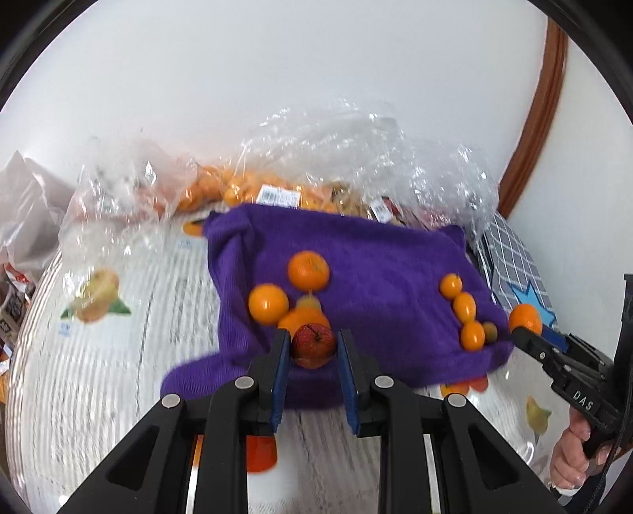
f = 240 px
- To make the round orange located at (x=269, y=304) as far from the camera as the small red apple-like fruit located at (x=313, y=346), which way would the round orange located at (x=269, y=304) need to move, toward the camera or away from the camera?
(A) toward the camera (B) away from the camera
- A
- Rotate the picture 90 degrees clockwise. Does the small red apple-like fruit located at (x=313, y=346) end up below or above the smaller orange fruit located at (x=451, y=282)?
(A) above (B) below
- A
- Is it correct to say that the small red apple-like fruit located at (x=313, y=346) sits farther from the camera than the smaller orange fruit located at (x=451, y=282)?
(A) no (B) yes
- A
- Suppose a leash fixed at the camera lets a toy go as far as the round orange located at (x=269, y=304) at most. Could the toy get to the smaller orange fruit located at (x=451, y=282)?
(A) no (B) yes
- A
- A person stands opposite the camera, facing it. Is 'reach right from the smaller orange fruit located at (x=451, y=282)' the right advice for getting the small red apple-like fruit located at (x=313, y=346)?
(A) no (B) yes
- B
